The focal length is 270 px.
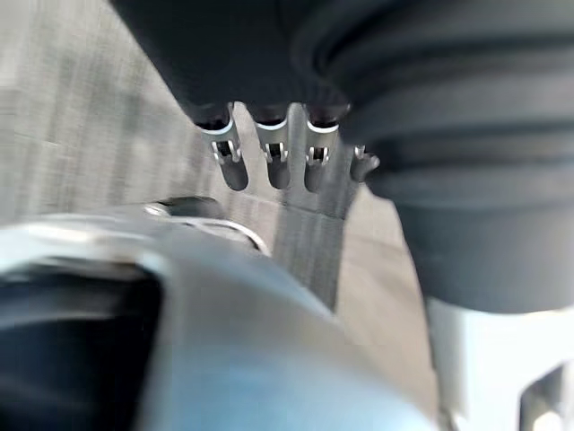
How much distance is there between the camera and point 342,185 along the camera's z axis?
0.602 metres

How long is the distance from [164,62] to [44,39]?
690mm

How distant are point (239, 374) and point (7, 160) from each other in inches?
26.72

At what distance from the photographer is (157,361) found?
0.307 feet

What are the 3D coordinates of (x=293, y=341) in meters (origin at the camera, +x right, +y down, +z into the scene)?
(0.000, 0.051, 0.117)

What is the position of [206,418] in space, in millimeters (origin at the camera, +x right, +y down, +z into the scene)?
(-27, 59, 82)

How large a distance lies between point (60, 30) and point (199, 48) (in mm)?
693

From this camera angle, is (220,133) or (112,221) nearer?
(220,133)

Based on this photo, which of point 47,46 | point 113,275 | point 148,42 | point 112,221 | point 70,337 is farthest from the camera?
point 47,46

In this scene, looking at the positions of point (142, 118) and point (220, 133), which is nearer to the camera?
point (220, 133)

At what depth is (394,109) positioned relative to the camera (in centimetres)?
5.2

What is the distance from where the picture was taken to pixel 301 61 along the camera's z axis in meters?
0.063

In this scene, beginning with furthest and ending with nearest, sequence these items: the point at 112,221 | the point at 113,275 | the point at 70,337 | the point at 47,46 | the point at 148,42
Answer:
1. the point at 47,46
2. the point at 112,221
3. the point at 113,275
4. the point at 70,337
5. the point at 148,42

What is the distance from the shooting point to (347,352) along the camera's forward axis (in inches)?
5.14

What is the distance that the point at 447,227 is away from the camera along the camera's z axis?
5.6 centimetres

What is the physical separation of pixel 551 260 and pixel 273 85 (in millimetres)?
75

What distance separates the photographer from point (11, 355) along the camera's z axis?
0.081m

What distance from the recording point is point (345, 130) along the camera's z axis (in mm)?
65

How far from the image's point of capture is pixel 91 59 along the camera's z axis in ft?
1.698

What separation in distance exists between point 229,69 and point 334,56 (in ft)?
0.097

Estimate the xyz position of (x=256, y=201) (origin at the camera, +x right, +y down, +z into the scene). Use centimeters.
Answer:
(-8.0, -4.7, 57.4)

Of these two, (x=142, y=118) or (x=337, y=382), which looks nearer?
(x=337, y=382)

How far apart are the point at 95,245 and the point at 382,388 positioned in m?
0.148
